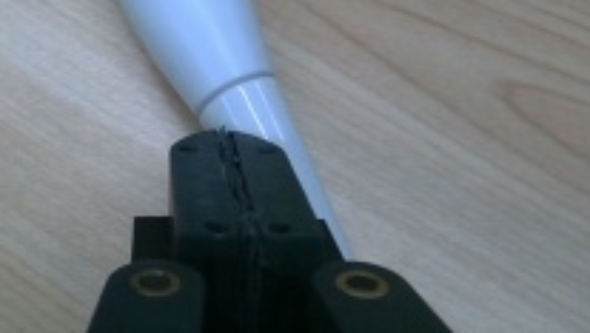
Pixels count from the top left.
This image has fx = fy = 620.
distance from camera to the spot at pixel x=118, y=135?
Approx. 12.3 centimeters
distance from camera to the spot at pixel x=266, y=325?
Approx. 7.8 centimeters
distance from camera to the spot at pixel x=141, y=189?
Approx. 12.1 centimeters
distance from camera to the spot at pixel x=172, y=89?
Approx. 12.7 centimeters
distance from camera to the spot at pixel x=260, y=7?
Approx. 13.3 centimeters
